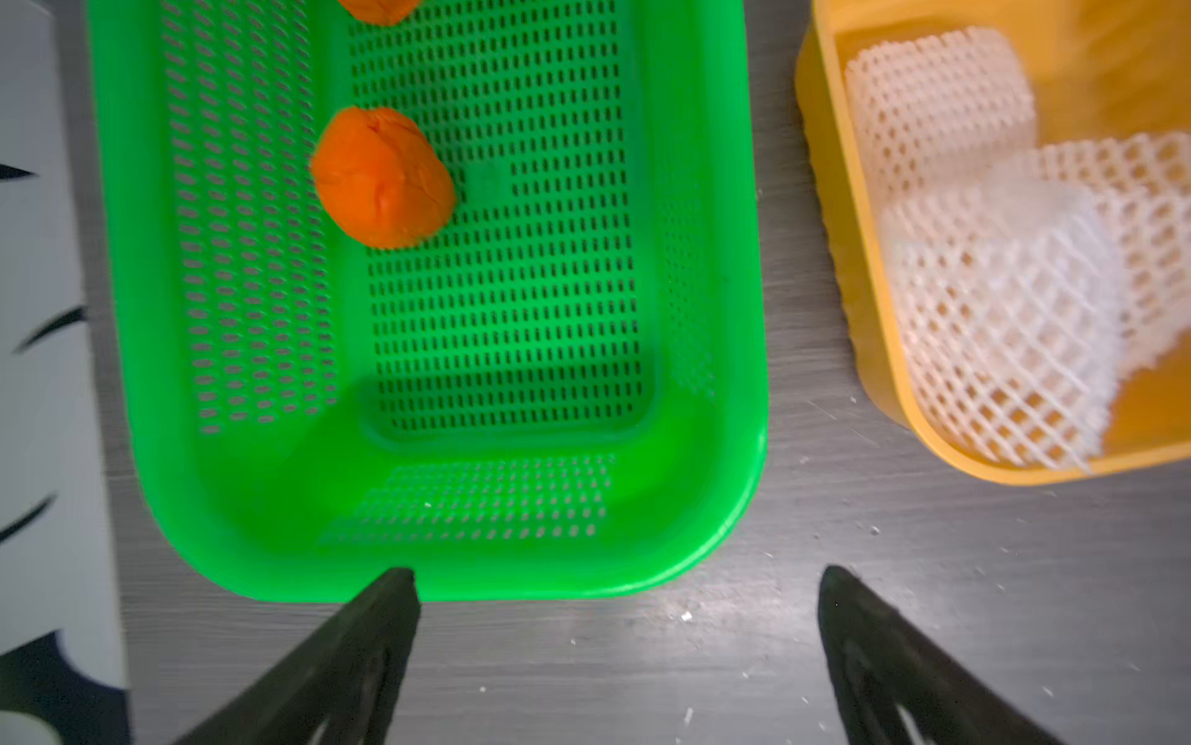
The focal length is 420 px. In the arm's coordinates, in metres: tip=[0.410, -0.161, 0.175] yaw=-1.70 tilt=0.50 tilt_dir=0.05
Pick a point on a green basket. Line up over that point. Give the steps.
Green basket: pixel (486, 407)
Spot straight below the gripper: (626, 477)
Gap right in the image ≈ -0.087 m
Gap up in the image ≈ 0.027 m
Image right, in the arm's axes = (cos(yaw), sin(yaw)) = (cos(-1.70), sin(-1.70)) = (-0.129, -0.992)
Image up, in the arm's axes = (-sin(yaw), cos(yaw)) = (0.992, -0.129)
Move = gap right · image right + gap up · image up = -0.087 · (-0.129, -0.992) + 0.027 · (0.992, -0.129) = (0.038, 0.083) m
Goal = tip + move = (0.410, -0.161) + (0.038, 0.083) = (0.448, -0.078) m
Length of the move = √(0.038² + 0.083²) = 0.091 m
Lined up already (within 0.02 m)? 0.091 ≥ 0.02, so no
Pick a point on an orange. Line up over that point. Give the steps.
Orange: pixel (382, 179)
Spot straight below the gripper: (626, 477)
Gap right in the image ≈ -0.113 m
Gap up in the image ≈ 0.132 m
Image right, in the arm's axes = (cos(yaw), sin(yaw)) = (cos(-1.70), sin(-1.70)) = (-0.129, -0.992)
Image up, in the arm's axes = (-sin(yaw), cos(yaw)) = (0.992, -0.129)
Move = gap right · image right + gap up · image up = -0.113 · (-0.129, -0.992) + 0.132 · (0.992, -0.129) = (0.146, 0.095) m
Goal = tip + move = (0.410, -0.161) + (0.146, 0.095) = (0.556, -0.066) m
Length of the move = √(0.146² + 0.095²) = 0.174 m
Lined up already (within 0.02 m)? 0.174 ≥ 0.02, so no
